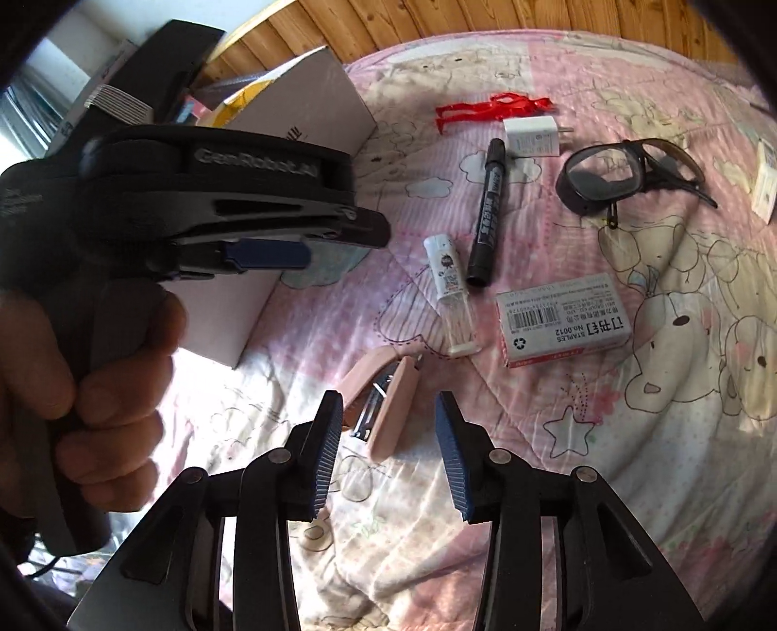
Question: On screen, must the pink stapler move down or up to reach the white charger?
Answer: up

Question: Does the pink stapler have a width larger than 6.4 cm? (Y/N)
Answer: N

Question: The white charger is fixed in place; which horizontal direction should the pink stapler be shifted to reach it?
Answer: right

